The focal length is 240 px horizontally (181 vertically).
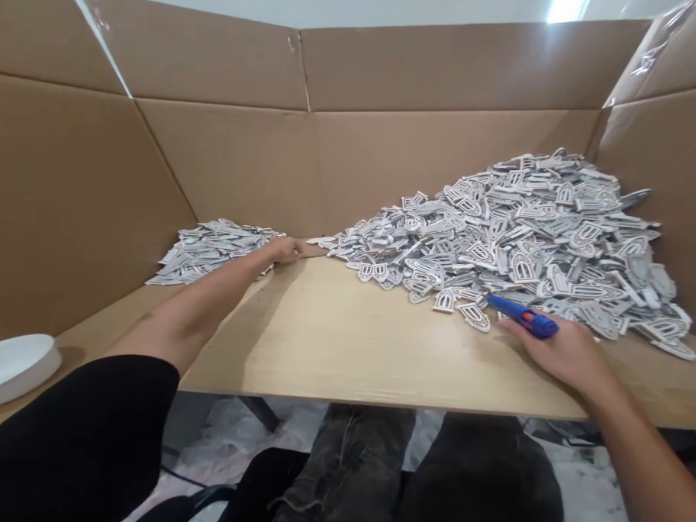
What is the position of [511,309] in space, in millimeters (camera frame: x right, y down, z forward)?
(225, 89, 308)

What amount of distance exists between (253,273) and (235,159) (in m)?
0.48

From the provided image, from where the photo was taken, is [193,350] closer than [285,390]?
Yes

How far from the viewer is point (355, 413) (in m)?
0.39

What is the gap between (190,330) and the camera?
272 mm

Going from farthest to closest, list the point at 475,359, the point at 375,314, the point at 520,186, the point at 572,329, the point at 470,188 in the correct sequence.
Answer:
the point at 470,188 → the point at 520,186 → the point at 375,314 → the point at 475,359 → the point at 572,329

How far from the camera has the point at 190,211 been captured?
713 mm

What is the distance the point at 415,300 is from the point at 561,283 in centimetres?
26.2

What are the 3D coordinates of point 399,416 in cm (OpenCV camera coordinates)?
(8.6, 34.0, 38.7)

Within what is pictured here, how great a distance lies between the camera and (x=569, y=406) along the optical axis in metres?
0.26

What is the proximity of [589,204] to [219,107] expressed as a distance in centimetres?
84.6

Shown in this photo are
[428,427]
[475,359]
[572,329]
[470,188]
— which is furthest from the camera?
[428,427]

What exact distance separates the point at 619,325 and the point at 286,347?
21.02 inches

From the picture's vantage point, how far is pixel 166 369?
0.761ft

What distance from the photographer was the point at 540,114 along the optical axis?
21.99 inches

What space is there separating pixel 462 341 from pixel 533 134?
697mm

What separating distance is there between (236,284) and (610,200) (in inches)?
28.37

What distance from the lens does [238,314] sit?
1.546ft

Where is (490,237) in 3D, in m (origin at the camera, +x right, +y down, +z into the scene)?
(0.308, -0.067, 0.492)

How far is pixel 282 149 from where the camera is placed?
2.196 feet

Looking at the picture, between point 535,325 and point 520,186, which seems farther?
point 520,186

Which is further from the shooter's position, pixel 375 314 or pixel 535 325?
pixel 375 314

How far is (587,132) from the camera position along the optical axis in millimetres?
554
